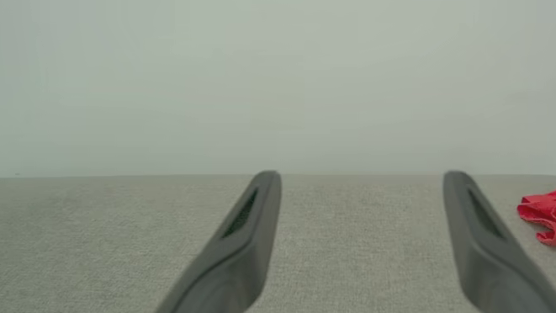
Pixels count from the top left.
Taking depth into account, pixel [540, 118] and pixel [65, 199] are 27.5 inches apart.
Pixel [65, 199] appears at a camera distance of 21.8 inches.
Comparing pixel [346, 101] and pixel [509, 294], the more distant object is pixel [346, 101].
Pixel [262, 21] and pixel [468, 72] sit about 13.2 inches from each other.
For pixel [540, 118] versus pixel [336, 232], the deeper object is pixel [540, 118].
